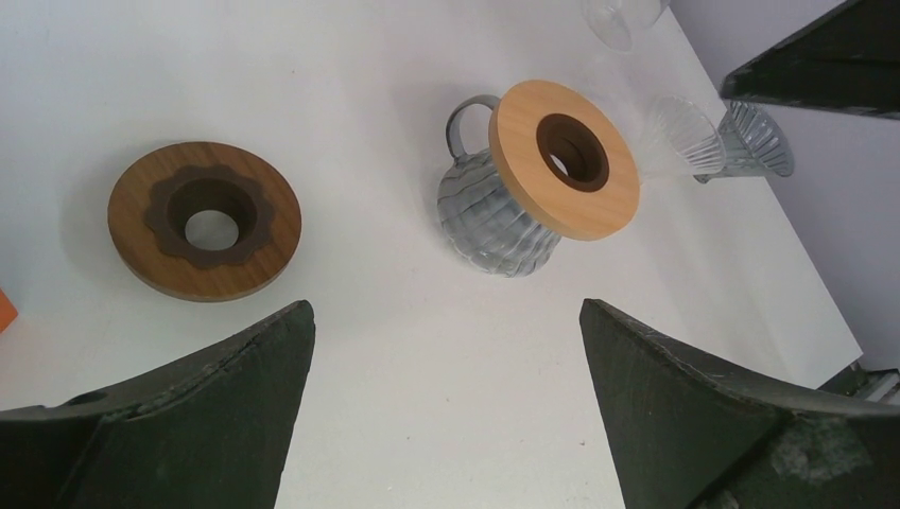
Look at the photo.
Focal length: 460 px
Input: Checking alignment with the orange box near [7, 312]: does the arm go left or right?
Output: Left
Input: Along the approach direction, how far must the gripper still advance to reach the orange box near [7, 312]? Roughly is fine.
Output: 4 centimetres
